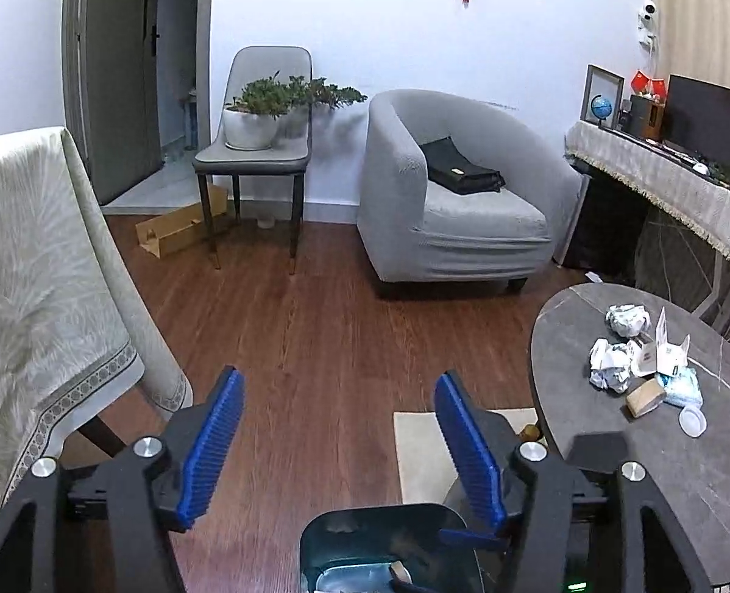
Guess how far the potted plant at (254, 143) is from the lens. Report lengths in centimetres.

Around 121.4 cm.

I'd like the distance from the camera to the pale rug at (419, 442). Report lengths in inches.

It's about 33.4 in away.

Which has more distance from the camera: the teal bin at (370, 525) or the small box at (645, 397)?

The teal bin, it's more distant.

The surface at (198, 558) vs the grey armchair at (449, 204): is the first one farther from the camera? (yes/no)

no

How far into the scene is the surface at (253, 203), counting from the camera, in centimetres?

I'd say 169.7 cm.

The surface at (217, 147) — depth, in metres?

That's 1.243 m.

